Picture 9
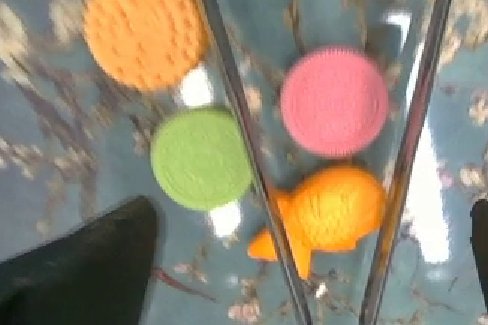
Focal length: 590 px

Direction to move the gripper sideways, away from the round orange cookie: right.
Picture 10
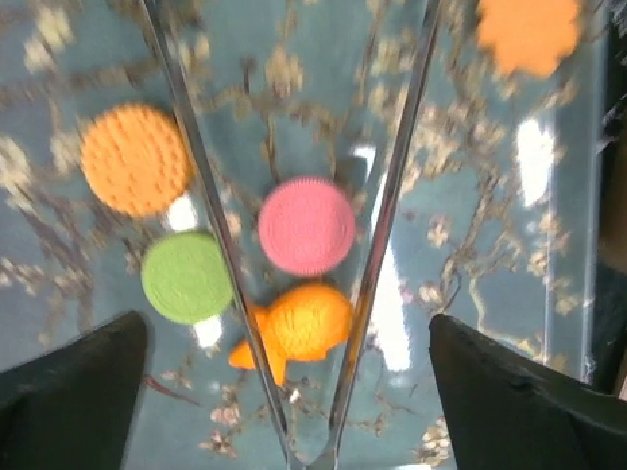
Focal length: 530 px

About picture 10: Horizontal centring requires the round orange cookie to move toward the right.
